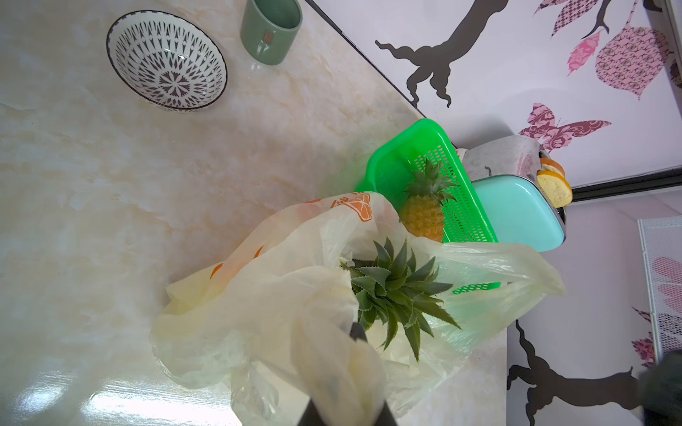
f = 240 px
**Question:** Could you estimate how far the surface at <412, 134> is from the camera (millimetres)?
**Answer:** 458 millimetres.

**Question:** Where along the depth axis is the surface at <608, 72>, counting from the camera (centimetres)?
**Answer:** 48.5 centimetres.

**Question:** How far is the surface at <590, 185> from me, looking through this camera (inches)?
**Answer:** 29.1 inches.

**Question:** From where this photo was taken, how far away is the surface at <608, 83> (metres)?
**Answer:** 0.501 metres.

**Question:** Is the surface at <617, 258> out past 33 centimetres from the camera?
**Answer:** Yes.

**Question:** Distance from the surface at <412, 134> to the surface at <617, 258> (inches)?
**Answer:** 26.6 inches.

